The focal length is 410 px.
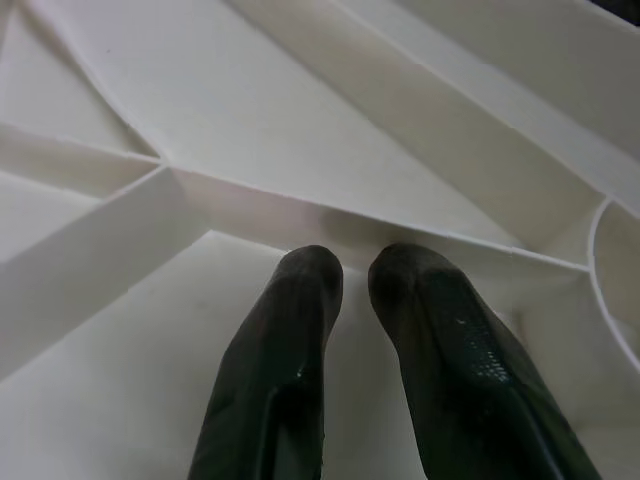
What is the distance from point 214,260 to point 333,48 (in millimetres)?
85

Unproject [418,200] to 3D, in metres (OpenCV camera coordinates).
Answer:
(0.031, -0.013, 0.133)

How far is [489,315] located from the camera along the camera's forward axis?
0.213 feet

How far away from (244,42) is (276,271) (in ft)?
0.388

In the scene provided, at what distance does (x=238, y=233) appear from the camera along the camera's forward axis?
121 mm

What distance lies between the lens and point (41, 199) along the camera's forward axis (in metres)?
0.120

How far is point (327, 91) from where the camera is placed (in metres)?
0.144

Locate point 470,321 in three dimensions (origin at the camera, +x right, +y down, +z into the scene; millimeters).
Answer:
(23, 13, 63)

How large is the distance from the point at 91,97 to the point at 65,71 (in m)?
0.016

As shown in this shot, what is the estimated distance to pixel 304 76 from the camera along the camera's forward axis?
14.7 centimetres

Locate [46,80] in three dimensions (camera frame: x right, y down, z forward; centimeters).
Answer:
(-9.7, -5.6, 14.1)

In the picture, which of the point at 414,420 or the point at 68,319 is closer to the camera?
the point at 414,420

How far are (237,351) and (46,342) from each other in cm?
7.0

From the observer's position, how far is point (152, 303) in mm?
113

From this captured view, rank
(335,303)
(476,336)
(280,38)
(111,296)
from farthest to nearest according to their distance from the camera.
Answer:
(280,38) > (111,296) > (335,303) > (476,336)

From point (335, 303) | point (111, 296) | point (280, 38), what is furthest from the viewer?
point (280, 38)

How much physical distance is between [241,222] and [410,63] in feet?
0.240

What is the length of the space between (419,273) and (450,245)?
2.3 cm

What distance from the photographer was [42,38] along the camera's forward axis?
150 millimetres

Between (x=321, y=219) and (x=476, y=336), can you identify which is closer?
(x=476, y=336)

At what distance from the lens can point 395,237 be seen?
0.100m

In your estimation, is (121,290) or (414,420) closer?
(414,420)

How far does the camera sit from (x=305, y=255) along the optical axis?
3.50 inches
